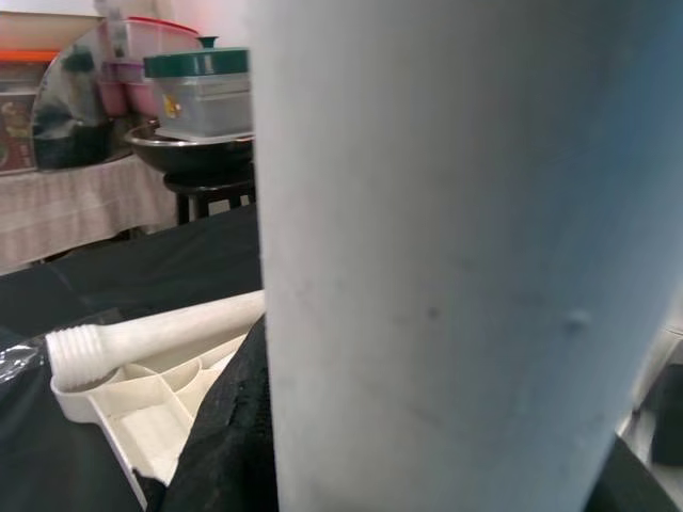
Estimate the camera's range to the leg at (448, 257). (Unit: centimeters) 5.0 centimetres
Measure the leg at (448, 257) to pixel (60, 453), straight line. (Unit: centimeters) 40.8 centimetres
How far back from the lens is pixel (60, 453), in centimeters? 34.3 centimetres
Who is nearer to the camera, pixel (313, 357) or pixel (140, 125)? Pixel (313, 357)
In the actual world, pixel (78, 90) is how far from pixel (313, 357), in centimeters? 120.2 centimetres
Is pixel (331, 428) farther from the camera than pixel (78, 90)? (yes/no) No
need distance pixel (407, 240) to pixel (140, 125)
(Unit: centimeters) 125.7 centimetres
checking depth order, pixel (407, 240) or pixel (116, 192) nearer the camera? Pixel (407, 240)
